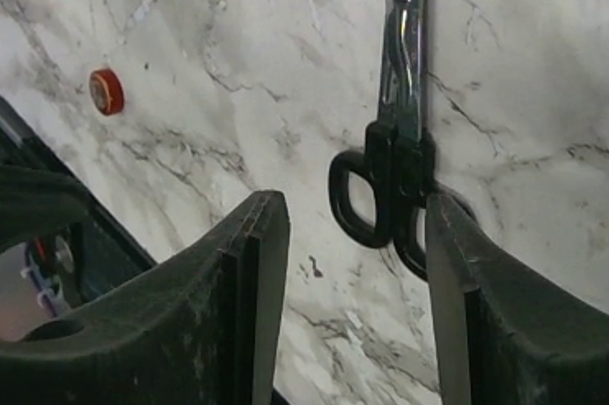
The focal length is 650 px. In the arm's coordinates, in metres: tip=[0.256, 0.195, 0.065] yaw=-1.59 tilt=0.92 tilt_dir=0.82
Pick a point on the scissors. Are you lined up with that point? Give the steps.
Scissors: at (394, 162)
Spot straight below the gripper: (485, 148)
Gap right in the picture ≈ -0.031 m
Gap up in the picture ≈ -0.011 m
Picture right, in the arm's axes = (cos(yaw), sin(yaw)) = (cos(-1.59), sin(-1.59)) = (-0.019, -1.000)
Picture up, in the arm's axes = (-sin(yaw), cos(yaw)) = (1.000, -0.019)
Move = gap right * picture right + gap up * picture up = -0.031 * (-0.019, -1.000) + (-0.011) * (1.000, -0.019) = (-0.010, 0.031) m
Target = tip + move = (0.256, 0.195) + (-0.010, 0.031) = (0.246, 0.226) m
Distance to move = sqrt((-0.010)^2 + 0.031^2) = 0.033 m
Lined up (within 0.02 m)? 0.033 >= 0.02, so no
